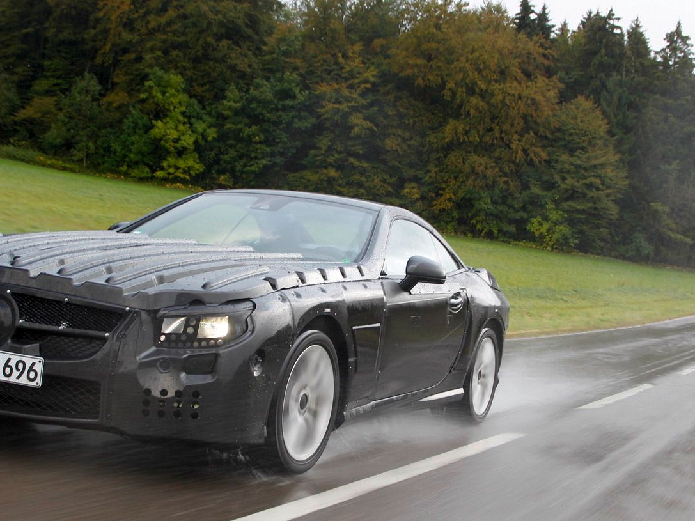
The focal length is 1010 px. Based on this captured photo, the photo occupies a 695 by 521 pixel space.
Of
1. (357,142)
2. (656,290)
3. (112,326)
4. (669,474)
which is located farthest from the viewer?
(357,142)

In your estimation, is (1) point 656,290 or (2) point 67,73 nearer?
(1) point 656,290

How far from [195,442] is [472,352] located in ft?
10.7

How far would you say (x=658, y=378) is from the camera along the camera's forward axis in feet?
43.2

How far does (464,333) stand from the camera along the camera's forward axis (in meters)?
7.04

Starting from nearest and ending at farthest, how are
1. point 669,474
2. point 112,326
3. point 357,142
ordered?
point 112,326 → point 669,474 → point 357,142

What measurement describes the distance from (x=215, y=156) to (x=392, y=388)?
6541 centimetres

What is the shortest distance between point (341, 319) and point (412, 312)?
0.96m

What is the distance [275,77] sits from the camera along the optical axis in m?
71.3

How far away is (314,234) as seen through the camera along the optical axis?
6.06 meters

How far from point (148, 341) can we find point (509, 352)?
1001 centimetres

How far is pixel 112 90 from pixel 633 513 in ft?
232

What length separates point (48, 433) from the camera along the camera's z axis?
5.19m

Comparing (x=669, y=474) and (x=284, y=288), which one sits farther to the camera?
(x=669, y=474)

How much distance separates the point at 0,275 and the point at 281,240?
6.17 ft

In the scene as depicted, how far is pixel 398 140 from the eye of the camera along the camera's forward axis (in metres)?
72.3

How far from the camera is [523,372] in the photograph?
11.6 meters

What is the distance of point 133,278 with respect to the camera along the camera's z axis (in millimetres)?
4527

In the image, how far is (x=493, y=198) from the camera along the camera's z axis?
243ft

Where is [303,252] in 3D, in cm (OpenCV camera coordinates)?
(-25, -4, 579)

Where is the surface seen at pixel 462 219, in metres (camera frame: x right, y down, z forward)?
(8.34, -2.95, 74.60)

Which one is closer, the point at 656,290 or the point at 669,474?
the point at 669,474

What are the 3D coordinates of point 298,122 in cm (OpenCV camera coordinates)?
(-337, -948, 7023)
